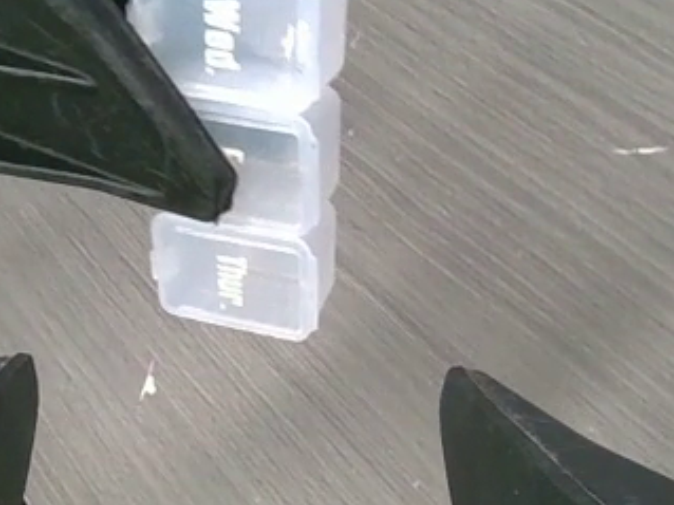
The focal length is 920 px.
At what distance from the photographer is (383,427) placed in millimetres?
464

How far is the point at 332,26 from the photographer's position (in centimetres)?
17.8

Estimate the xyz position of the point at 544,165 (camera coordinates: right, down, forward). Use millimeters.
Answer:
(107, -45, 497)

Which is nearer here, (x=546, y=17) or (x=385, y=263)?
(x=385, y=263)

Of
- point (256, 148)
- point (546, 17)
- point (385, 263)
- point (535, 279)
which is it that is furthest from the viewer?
point (546, 17)

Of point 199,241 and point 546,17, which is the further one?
point 546,17

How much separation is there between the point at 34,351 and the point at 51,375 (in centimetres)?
2.3

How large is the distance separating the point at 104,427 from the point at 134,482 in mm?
40

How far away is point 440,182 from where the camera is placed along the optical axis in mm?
513

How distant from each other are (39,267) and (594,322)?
1.133 feet

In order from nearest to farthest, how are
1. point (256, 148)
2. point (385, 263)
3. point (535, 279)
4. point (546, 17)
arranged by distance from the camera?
point (256, 148), point (535, 279), point (385, 263), point (546, 17)

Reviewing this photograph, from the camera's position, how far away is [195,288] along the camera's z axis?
21.2cm

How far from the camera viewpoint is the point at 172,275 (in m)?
0.213

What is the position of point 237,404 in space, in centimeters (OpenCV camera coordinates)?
(-5.6, 8.3, 49.5)

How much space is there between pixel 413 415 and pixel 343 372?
4.5cm

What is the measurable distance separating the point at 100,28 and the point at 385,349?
0.327 m

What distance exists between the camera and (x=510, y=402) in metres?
0.126

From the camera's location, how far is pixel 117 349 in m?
0.536

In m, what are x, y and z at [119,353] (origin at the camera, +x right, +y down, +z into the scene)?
(-0.131, 0.061, 0.534)

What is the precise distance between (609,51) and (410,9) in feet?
0.404

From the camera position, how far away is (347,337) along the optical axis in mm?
491

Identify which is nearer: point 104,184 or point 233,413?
point 104,184

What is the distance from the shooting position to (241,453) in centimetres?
48.3
